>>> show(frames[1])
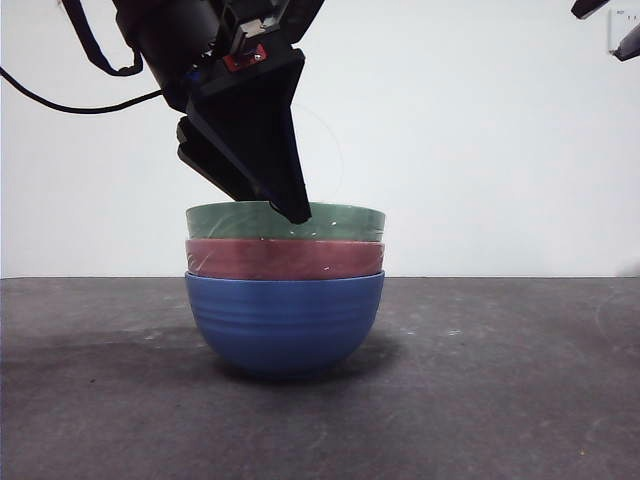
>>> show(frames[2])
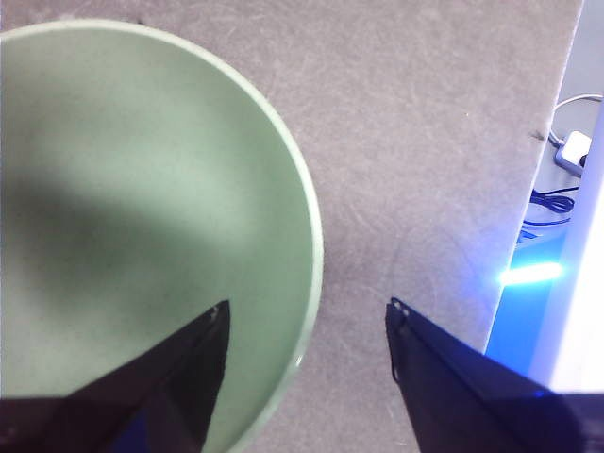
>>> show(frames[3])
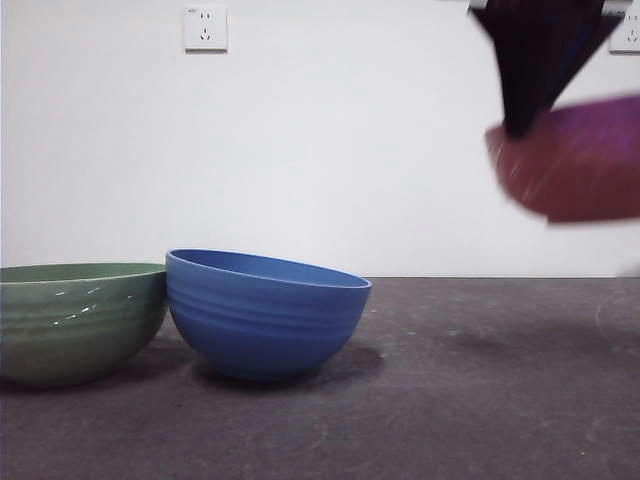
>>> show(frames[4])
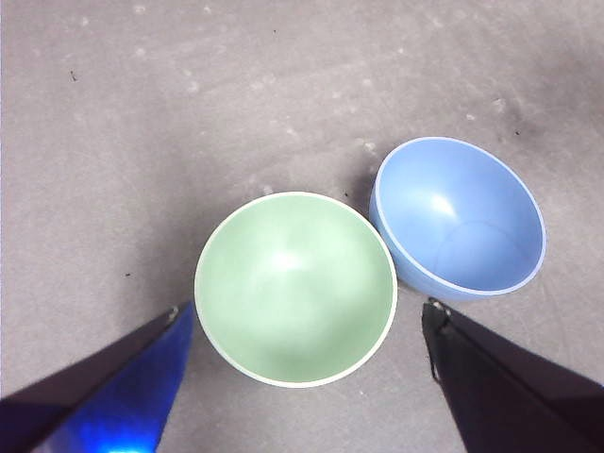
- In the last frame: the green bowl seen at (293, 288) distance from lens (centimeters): 40
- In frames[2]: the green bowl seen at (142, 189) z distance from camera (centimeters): 22
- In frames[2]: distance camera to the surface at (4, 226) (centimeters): 19
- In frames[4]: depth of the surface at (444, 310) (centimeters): 11
